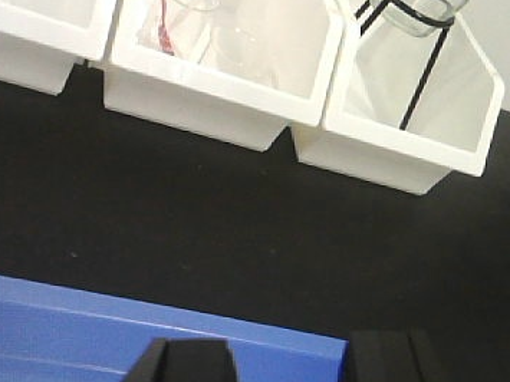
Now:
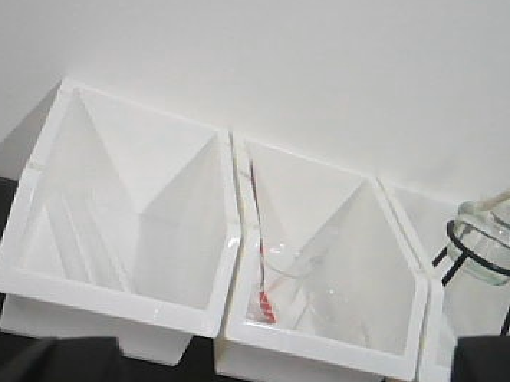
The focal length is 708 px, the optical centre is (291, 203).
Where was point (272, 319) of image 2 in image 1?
[170, 53]
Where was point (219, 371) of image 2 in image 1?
[108, 105]
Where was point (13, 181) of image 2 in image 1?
out of view
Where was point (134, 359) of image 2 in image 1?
[9, 84]
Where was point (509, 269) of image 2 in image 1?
[432, 18]
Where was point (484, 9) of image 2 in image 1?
out of view
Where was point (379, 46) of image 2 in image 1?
out of view
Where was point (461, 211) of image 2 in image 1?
out of view
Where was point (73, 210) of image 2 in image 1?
out of view
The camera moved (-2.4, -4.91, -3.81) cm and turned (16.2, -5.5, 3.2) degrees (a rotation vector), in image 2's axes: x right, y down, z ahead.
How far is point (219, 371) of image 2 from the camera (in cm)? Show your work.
In image 1: (108, 105)
Lens distortion: small
Without the rotation = (108, 105) rotated by (-16.2, 5.5, -3.2) degrees = (179, 315)
Parallax in y = 315 - 371 = -56 px
Pixels from centre = 315 - 203 = 112 px
Depth = (focal length * move down - pixels from centre * move ahead) / parallax = (708 * (-4.91) - 112 * (-3.81)) / (-56) = (-3476.28 - (-426.72)) / (-56) = -3049.56 / (-56) = 54.5 cm
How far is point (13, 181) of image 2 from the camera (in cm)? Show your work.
In image 1: out of view, so can't triangulate
Depth ≈ 66.4 cm
